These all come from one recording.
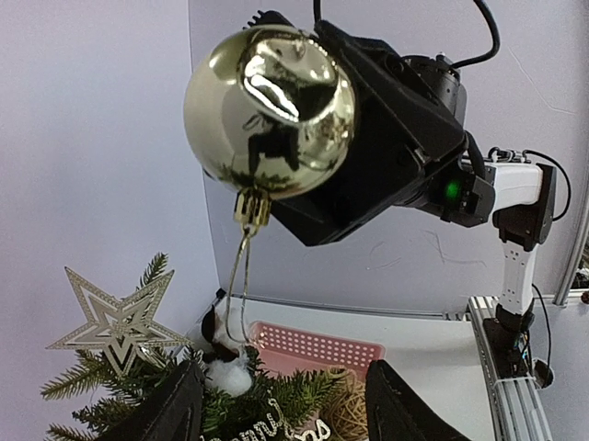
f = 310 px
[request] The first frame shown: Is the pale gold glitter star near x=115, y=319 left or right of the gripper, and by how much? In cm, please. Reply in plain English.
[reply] It's 9.6 cm to the left.
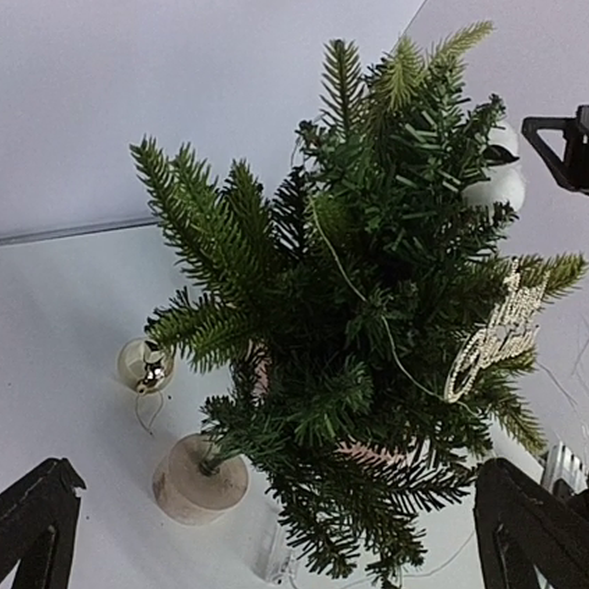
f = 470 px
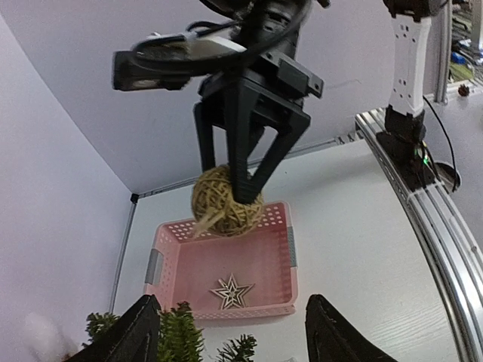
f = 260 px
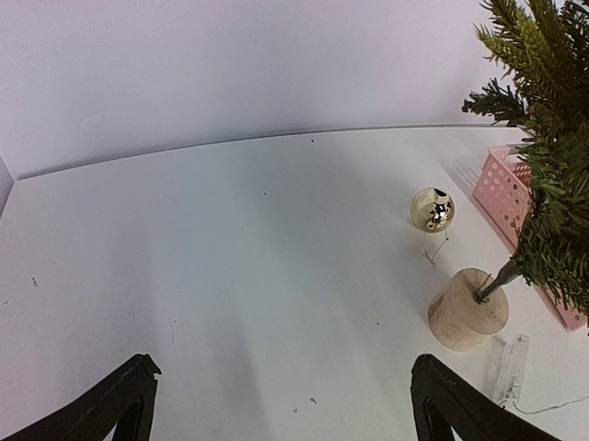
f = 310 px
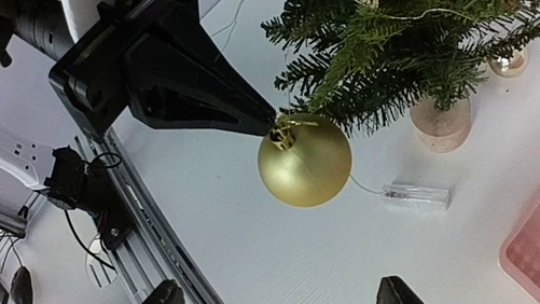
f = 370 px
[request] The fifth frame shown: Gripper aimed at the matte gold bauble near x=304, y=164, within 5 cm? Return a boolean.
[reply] true
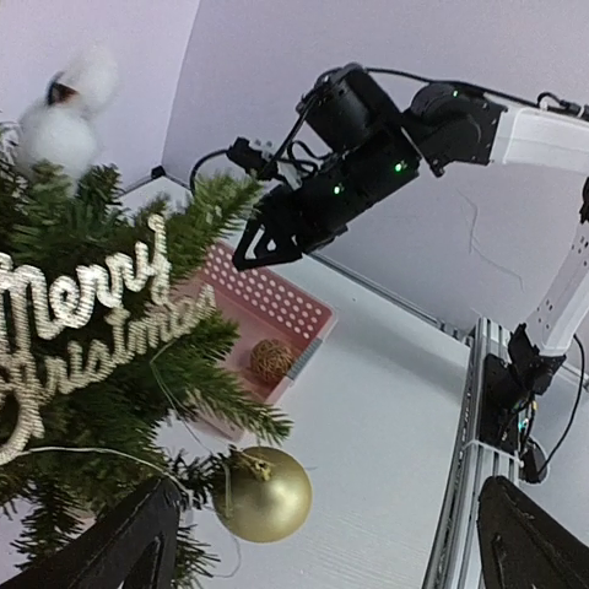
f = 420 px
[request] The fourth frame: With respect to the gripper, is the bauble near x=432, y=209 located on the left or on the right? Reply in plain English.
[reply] Looks like right.
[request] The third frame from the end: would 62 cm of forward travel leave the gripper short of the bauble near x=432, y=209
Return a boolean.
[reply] false
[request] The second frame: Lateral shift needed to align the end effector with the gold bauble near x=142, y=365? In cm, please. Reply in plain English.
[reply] 13.2 cm to the left or so.
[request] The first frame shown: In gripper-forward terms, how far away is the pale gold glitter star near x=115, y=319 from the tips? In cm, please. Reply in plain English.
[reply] 5.1 cm or so.
